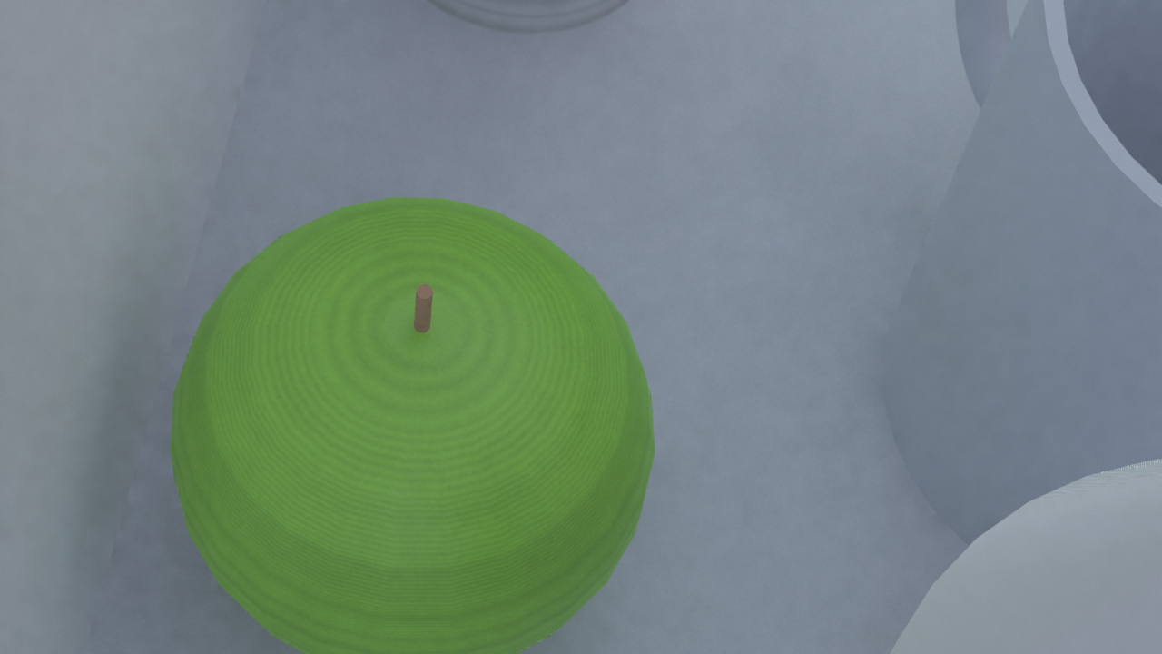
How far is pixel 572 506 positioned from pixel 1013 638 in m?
0.167

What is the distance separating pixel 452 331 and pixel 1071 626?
0.178 m

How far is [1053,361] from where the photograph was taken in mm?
361

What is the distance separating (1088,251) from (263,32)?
192mm

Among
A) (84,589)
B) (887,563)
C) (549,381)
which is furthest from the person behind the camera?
(887,563)

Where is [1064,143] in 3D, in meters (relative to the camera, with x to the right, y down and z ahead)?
(0.071, -0.027, 0.332)

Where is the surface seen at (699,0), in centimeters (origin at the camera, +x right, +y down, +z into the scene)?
(2.5, -6.8, 47.5)

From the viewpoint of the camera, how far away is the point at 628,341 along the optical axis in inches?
14.53

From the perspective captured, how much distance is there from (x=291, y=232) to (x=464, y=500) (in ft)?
0.188

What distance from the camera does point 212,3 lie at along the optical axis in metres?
0.403

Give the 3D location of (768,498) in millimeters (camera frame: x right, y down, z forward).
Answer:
(35, 32, 418)

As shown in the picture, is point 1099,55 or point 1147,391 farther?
point 1099,55

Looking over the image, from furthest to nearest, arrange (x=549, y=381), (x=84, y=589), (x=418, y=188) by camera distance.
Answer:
1. (x=418, y=188)
2. (x=84, y=589)
3. (x=549, y=381)

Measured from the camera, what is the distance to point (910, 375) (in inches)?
16.23

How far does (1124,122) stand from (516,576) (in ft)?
0.518

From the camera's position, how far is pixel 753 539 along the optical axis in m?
0.413

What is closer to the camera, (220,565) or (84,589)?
(220,565)

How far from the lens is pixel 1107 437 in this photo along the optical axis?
36.6 centimetres

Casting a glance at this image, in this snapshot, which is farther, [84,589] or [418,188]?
[418,188]

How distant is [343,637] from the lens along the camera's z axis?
0.351 meters

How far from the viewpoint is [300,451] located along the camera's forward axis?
33.9 cm

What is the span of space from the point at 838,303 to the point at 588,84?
0.069 meters

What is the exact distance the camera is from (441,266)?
1.153ft
